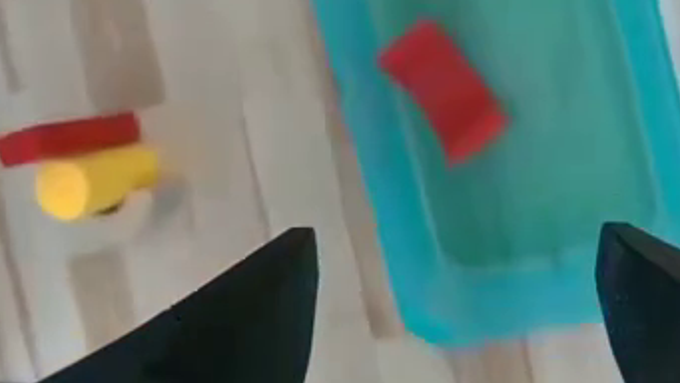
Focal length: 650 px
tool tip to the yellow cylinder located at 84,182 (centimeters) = 24.3
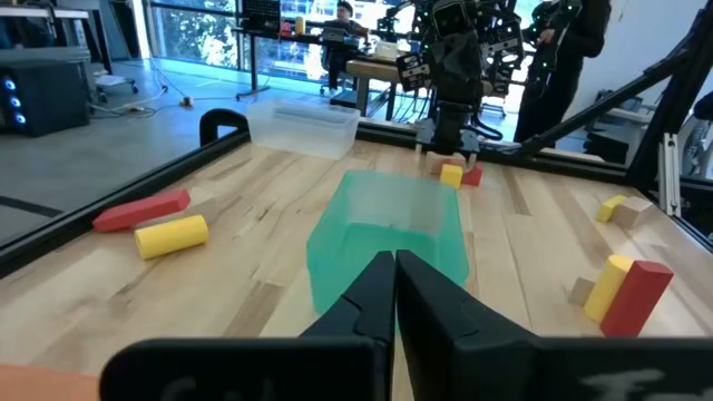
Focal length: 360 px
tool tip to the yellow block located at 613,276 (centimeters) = 29.9
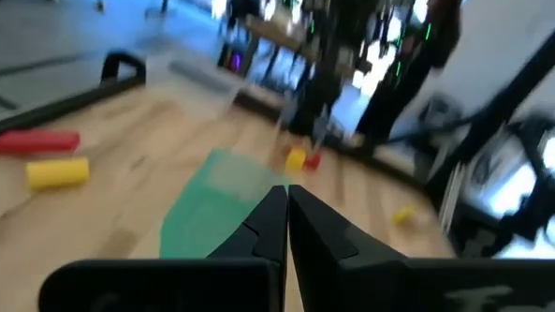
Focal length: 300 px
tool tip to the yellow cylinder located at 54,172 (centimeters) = 34.6
